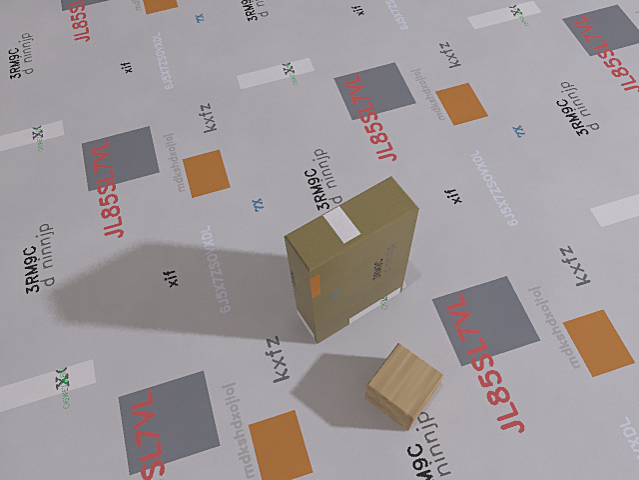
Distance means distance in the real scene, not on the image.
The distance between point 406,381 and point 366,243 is 0.07 m.
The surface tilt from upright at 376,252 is 0 deg.
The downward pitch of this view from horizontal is 61 deg.
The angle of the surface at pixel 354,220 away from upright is 90 deg.
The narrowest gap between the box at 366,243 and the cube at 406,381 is 0.03 m.
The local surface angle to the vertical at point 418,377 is 90 deg.
